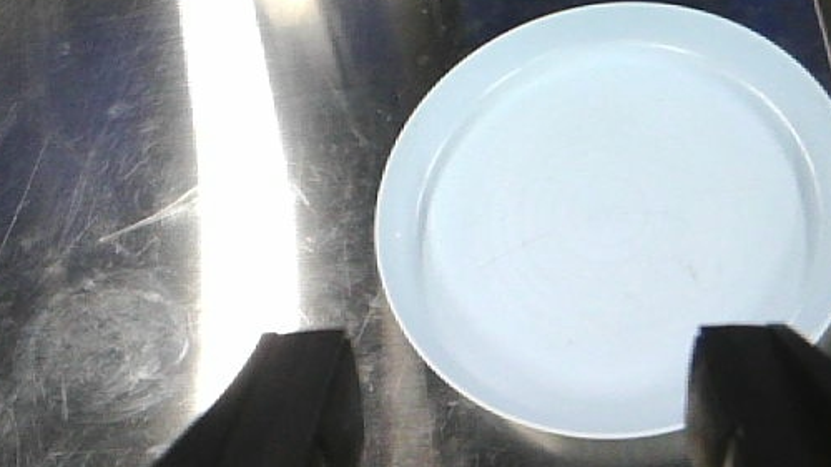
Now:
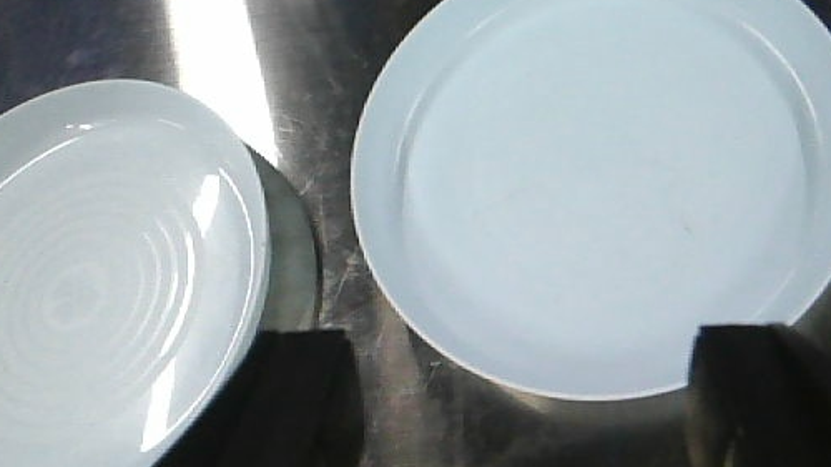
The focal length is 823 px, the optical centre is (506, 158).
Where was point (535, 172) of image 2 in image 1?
[549, 220]
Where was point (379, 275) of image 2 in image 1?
[401, 317]
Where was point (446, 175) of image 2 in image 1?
[464, 223]
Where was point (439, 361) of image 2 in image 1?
[456, 401]
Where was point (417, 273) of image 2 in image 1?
[436, 316]
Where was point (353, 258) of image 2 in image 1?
[375, 301]
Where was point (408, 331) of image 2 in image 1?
[426, 371]
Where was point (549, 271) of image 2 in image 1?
[561, 315]
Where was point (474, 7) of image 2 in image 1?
[492, 66]
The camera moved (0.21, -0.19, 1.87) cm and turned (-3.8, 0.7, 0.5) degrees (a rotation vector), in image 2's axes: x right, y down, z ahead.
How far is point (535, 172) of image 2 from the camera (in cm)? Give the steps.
Match in image 1: (549, 220)
Lens distortion: small
Without the rotation = (549, 220) rotated by (3.8, -0.7, -0.5) degrees = (539, 165)
Shift in y = 165 − 172 = -7 px, too small to triangulate
Depth by eye ≈ 31.5 cm
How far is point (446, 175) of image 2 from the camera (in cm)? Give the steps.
Match in image 1: (464, 223)
Lens distortion: small
Without the rotation = (464, 223) rotated by (3.8, -0.7, -0.5) degrees = (454, 169)
Shift in x = 454 − 446 = 8 px, too small to triangulate
Depth by eye ≈ 32.4 cm
